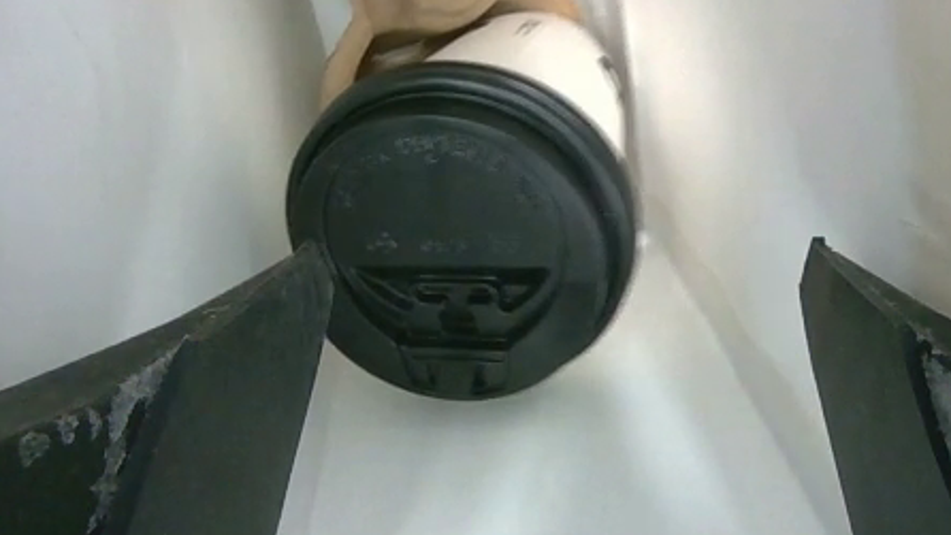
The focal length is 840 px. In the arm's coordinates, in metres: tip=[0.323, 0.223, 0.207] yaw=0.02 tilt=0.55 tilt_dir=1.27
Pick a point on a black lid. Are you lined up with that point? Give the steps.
Black lid: pixel (465, 201)
Going straight down, the gripper lands at: (530, 176)
Gap right in the picture ~ -0.015 m
Gap up in the picture ~ -0.007 m
Picture right, in the arm's axes = (cos(yaw), sin(yaw)) = (cos(0.02), sin(0.02)) = (1.000, 0.020)
Picture up, in the arm's axes = (-sin(yaw), cos(yaw)) = (-0.020, 1.000)
Move = gap right * picture right + gap up * picture up = -0.015 * (1.000, 0.020) + (-0.007) * (-0.020, 1.000) = (-0.015, -0.007) m
Goal = tip + move = (0.323, 0.223) + (-0.015, -0.007) = (0.308, 0.216) m
Length of the move = sqrt((-0.015)**2 + (-0.007)**2) = 0.017 m
Lined up (within 0.02 m)? 0.017 < 0.02, so yes
